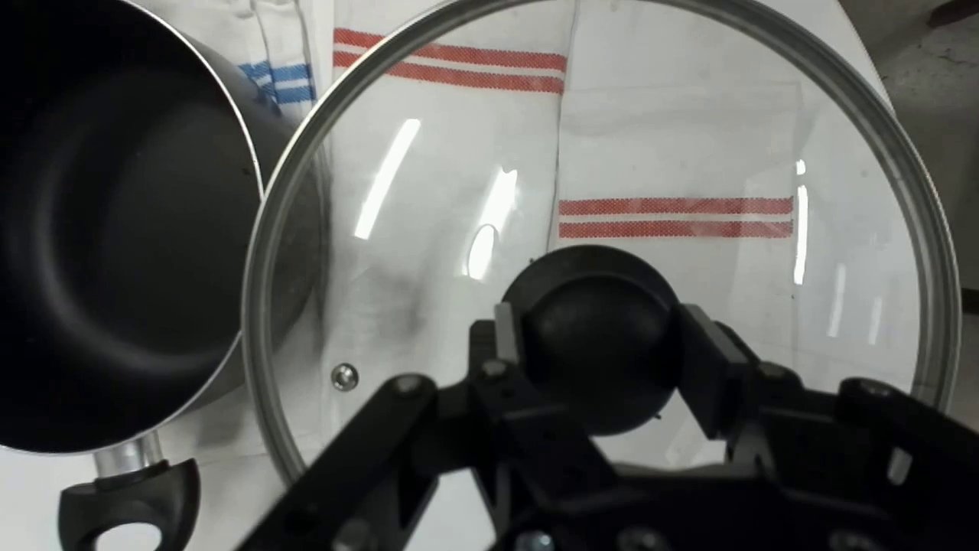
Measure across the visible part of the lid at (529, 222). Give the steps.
Actual size ≈ 23.8 cm
Endpoints: (250, 254), (927, 178)
Apparent size = √((927 − 250)² + (254 − 178)²) = 681 px
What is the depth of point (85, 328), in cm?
39.4
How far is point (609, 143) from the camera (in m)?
0.356
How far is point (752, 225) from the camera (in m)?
0.350
